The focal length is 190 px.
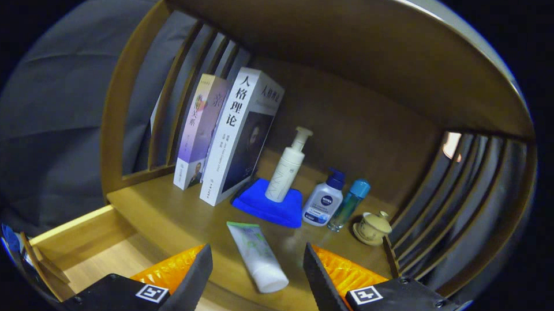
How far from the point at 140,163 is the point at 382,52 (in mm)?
901

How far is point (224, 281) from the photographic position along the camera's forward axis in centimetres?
16.6

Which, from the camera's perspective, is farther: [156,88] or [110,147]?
[156,88]

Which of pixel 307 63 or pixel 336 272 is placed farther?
pixel 307 63

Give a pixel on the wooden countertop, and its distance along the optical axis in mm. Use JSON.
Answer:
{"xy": [167, 212], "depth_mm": 246}

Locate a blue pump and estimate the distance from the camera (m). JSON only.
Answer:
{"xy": [324, 201], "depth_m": 0.337}

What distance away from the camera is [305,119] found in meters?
0.433

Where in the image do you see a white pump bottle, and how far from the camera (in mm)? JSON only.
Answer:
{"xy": [288, 166], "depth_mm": 358}

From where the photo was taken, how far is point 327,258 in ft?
0.365

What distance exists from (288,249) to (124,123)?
335 mm

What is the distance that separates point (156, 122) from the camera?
271 mm

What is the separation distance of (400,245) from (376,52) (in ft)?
1.382

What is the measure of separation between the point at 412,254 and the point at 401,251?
4.0cm

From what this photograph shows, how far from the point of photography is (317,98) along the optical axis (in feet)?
1.371

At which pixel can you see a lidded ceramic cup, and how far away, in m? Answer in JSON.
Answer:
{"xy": [373, 227], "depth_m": 0.318}

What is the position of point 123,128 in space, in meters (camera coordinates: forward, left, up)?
(0.206, 0.219, 0.053)

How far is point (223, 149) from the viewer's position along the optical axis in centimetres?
28.7

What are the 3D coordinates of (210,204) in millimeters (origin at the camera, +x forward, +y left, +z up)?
(313, 118, -99)

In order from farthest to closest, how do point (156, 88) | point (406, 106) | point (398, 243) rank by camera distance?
point (156, 88), point (406, 106), point (398, 243)

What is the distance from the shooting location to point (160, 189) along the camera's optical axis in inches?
11.56

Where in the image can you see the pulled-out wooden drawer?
(80, 241)

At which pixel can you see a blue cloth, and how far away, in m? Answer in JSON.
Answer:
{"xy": [265, 207], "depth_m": 0.332}

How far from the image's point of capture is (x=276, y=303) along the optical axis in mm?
152
